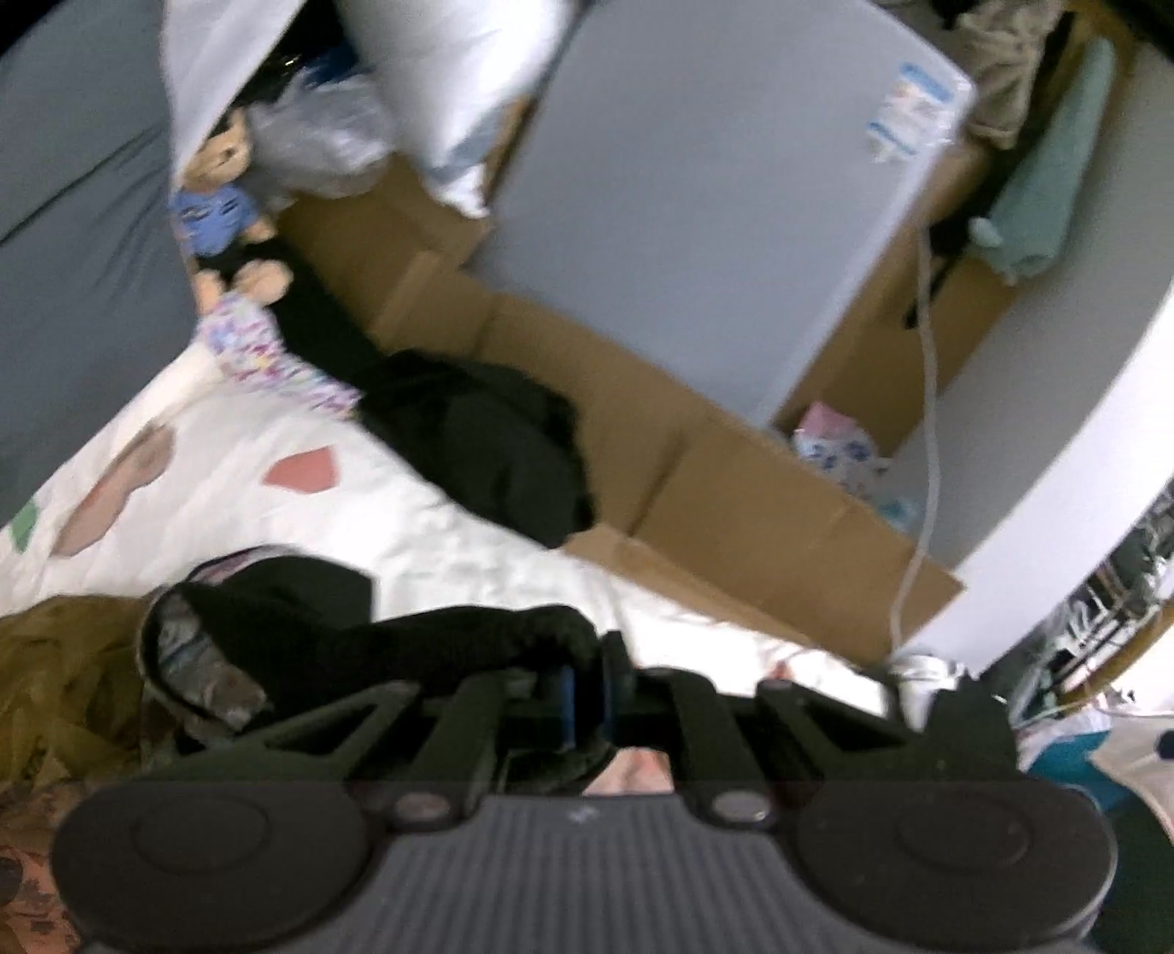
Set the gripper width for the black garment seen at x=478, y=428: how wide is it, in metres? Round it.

0.16 m

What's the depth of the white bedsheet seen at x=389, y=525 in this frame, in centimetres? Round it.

51 cm

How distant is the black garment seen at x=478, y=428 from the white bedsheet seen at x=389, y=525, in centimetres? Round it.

14 cm

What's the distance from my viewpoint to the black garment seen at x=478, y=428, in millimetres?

576 mm

